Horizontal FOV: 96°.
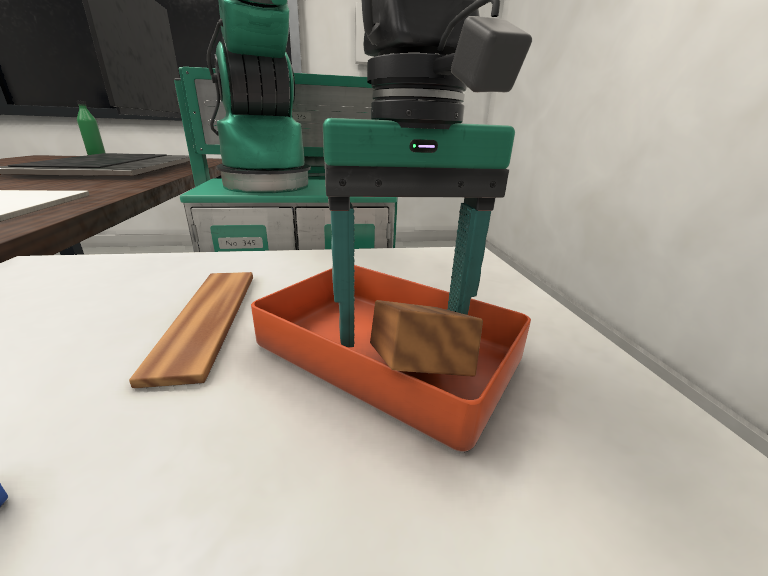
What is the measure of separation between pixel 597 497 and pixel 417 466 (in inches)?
4.19

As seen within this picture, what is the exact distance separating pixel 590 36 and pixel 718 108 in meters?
0.821

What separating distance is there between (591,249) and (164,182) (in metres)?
1.834

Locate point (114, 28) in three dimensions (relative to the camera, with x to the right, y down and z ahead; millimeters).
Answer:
(-818, -788, 1048)

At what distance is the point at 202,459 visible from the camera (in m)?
0.219

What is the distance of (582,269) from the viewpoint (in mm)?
1778

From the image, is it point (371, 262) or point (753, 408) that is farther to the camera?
point (753, 408)

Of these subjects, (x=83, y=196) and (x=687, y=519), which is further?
(x=83, y=196)

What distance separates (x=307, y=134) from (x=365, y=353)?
2.172 ft

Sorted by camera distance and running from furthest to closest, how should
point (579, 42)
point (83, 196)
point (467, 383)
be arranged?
point (579, 42) → point (83, 196) → point (467, 383)

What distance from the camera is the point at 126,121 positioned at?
7.793 ft

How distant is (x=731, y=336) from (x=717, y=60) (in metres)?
0.908

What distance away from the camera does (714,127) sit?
115.3 centimetres

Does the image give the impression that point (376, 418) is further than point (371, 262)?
No

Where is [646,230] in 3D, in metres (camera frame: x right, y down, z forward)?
(1.074, -0.235, 1.413)

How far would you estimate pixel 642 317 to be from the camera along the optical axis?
4.746 feet

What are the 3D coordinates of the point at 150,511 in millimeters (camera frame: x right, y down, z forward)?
(-128, 122, 189)

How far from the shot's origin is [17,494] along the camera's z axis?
0.640ft

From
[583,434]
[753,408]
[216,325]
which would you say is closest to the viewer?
[583,434]

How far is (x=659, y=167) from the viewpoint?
1.348 metres

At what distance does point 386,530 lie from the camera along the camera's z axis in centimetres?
18.4

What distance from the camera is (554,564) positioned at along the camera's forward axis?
0.563 ft
